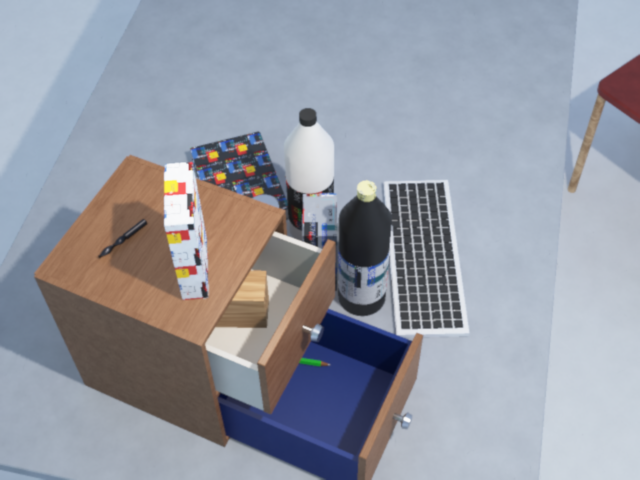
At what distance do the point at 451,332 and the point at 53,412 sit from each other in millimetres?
704

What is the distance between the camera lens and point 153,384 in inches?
56.16

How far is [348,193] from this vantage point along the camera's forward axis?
1.827 m

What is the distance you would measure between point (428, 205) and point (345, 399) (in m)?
0.453

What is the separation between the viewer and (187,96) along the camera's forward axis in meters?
1.999

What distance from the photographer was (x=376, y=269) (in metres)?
1.541

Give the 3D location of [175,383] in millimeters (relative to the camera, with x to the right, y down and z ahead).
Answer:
(-220, 219, 1382)

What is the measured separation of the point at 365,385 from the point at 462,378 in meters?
0.171

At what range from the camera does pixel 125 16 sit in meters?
3.511

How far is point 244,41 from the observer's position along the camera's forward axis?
2105mm

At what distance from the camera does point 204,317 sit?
49.74 inches

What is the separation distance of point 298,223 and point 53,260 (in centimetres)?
52.2

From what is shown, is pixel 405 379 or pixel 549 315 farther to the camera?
pixel 549 315

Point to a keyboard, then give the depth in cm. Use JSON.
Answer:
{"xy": [424, 260], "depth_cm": 170.8}

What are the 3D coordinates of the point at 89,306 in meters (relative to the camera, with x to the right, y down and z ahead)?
(-0.331, 0.095, 1.302)

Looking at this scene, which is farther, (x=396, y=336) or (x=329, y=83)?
(x=329, y=83)

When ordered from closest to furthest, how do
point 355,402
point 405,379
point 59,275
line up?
point 59,275 → point 405,379 → point 355,402

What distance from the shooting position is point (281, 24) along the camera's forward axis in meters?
2.139
